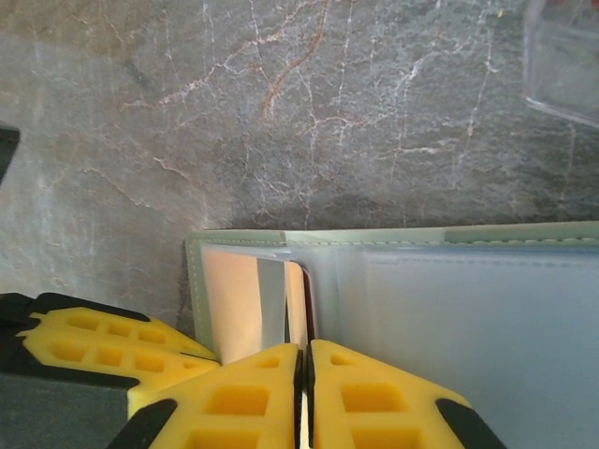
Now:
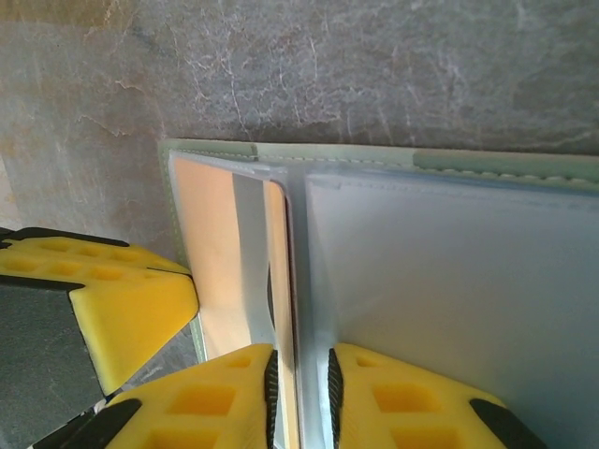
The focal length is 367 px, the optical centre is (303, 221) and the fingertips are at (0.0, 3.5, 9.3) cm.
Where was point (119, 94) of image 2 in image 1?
[154, 169]
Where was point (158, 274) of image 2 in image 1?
[194, 361]
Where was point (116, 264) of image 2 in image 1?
[151, 347]
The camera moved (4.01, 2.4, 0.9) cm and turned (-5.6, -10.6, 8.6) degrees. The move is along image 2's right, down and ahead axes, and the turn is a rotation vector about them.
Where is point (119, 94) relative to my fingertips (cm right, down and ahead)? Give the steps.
Match in image 1: (154, 169)
Lens distortion: small
Corrected for the turn = (154, 169) rotated by (5.6, 10.6, -8.6) degrees = (218, 153)
Disparity in x = 218 - 119 = 99 px
Pixels from centre = 218 - 303 = -85 px
Depth = (focal length * move right - pixels from centre * move ahead) / disparity = (367 * 4.01 - (-85) * 0.9) / 99 = (1471.67 - (-76.5)) / 99 = 1548.17 / 99 = 15.6 cm
Right of the camera = (x - centre x) * depth / focal length = (119 - 303) * 15.6 / 367 = -7.8 cm
Down from the camera = (y - centre y) * depth / focal length = (94 - 221) * 15.6 / 367 = -5.4 cm
From the fingertips = (right, down, depth) - fingertips = (-7.8, -5.4, 15.6) - (0.0, 3.5, 9.3) = (-7.8, -8.9, 6.3) cm
Would the fingertips close on that exact spot? no
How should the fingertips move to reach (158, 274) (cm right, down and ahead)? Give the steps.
Match in image 1: (194, 361)
Lens distortion: small
Corrected for the turn = (194, 361) rotated by (5.6, 10.6, -8.6) degrees = (285, 326)
Disparity in x = 285 - 158 = 127 px
Pixels from centre = 285 - 303 = -18 px
Depth = (focal length * move right - pixels from centre * move ahead) / disparity = (367 * 4.01 - (-18) * 0.9) / 127 = (1471.67 - (-16.2)) / 127 = 1487.87 / 127 = 11.7 cm
Right of the camera = (x - centre x) * depth / focal length = (158 - 303) * 11.7 / 367 = -4.6 cm
Down from the camera = (y - centre y) * depth / focal length = (274 - 221) * 11.7 / 367 = 1.7 cm
From the fingertips = (right, down, depth) - fingertips = (-4.6, 1.7, 11.7) - (0.0, 3.5, 9.3) = (-4.6, -1.8, 2.4) cm
Would the fingertips close on that exact spot? no
